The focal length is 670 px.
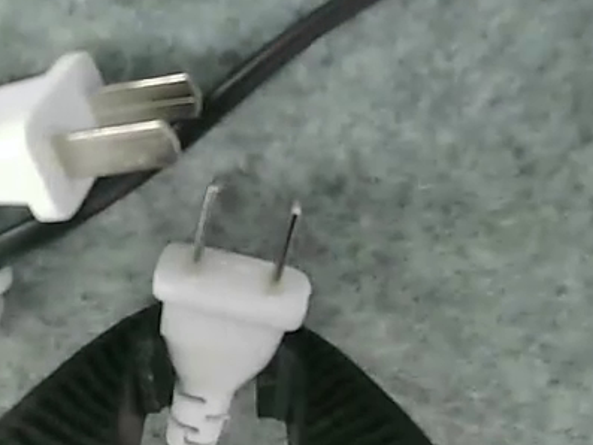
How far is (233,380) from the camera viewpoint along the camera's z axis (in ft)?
0.374

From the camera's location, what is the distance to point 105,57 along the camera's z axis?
9.8cm

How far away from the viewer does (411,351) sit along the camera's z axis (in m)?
0.123

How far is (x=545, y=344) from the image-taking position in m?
0.123

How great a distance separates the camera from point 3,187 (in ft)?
0.298

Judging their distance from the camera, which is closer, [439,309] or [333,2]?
[333,2]

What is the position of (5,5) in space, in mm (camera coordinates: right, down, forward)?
(-41, -31, 94)

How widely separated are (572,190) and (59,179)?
0.078 meters

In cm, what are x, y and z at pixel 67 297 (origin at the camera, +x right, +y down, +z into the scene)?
(-4.0, 1.3, 11.5)

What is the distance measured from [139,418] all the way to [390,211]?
0.053 metres

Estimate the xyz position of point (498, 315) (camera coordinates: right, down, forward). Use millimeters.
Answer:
(35, 16, 120)

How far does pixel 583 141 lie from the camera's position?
4.14 inches

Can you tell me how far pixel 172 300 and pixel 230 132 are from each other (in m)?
0.028

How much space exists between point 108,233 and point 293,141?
34mm

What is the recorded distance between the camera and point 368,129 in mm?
104

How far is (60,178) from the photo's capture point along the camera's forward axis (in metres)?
0.092

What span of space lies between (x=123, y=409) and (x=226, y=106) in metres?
0.048

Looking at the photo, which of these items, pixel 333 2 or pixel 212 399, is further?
pixel 212 399

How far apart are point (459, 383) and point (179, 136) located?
0.225 feet

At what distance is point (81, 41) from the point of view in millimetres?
96
